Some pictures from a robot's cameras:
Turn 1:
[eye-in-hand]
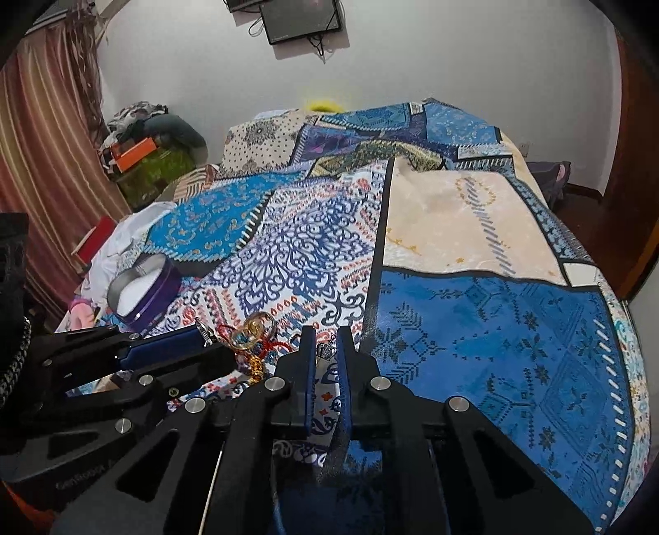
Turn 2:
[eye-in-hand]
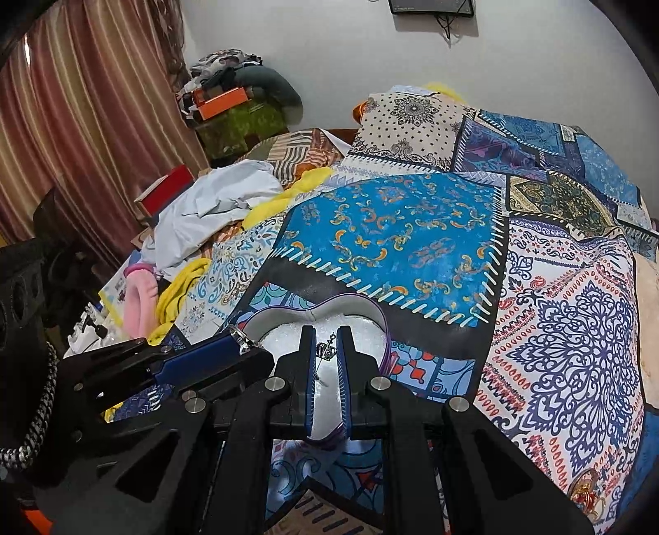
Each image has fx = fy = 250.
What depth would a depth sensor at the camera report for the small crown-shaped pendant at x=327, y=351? 0.158 m
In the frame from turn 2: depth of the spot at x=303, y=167 0.833 m
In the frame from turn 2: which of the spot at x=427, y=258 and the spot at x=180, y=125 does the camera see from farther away The spot at x=180, y=125
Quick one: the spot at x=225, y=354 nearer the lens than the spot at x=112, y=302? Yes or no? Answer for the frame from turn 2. Yes
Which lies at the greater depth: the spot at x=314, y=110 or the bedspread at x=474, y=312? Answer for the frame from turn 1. The spot at x=314, y=110
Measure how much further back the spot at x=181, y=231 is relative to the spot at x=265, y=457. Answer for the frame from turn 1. 0.289 m
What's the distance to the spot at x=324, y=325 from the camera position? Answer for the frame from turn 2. 0.175 m
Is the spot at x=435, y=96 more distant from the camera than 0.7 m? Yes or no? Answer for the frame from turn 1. Yes
